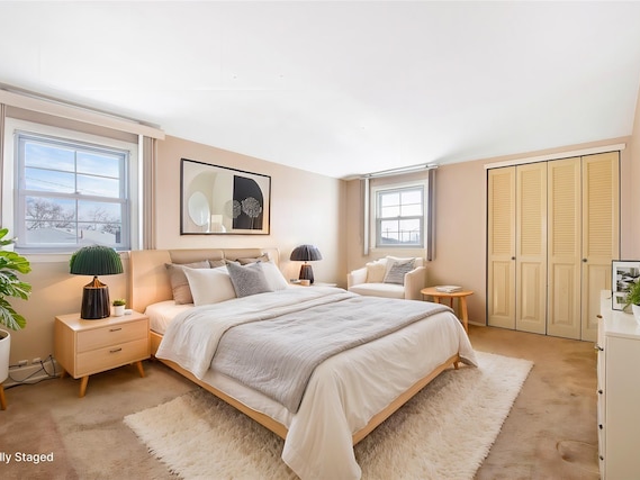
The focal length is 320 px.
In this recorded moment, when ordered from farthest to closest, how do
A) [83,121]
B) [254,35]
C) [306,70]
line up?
[83,121] > [306,70] > [254,35]

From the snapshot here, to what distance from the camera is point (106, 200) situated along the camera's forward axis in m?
3.10

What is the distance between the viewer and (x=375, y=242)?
5.68 m

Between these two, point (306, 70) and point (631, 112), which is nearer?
point (306, 70)

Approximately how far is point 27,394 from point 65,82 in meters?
2.42

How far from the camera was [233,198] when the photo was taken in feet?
13.3

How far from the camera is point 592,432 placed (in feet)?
6.62

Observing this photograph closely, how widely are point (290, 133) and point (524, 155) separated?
304cm

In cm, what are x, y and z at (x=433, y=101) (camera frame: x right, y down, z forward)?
(103, -125, 291)

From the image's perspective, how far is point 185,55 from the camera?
215cm

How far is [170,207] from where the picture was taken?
347 centimetres

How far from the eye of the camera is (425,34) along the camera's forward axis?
6.57 feet

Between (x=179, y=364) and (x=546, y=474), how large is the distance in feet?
7.84

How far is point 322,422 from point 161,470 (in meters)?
0.91

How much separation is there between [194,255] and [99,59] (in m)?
1.99

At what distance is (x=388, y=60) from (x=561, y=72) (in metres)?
1.37

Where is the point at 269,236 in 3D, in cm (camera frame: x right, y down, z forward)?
(-74, -5, 455)

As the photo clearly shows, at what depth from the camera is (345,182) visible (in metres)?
5.97

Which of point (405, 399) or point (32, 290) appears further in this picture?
point (32, 290)

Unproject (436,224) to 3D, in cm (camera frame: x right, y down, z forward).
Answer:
(177, -24, 488)

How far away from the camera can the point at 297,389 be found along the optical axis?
1593 mm

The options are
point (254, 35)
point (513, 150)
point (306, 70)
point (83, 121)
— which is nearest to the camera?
point (254, 35)

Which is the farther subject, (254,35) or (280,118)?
(280,118)
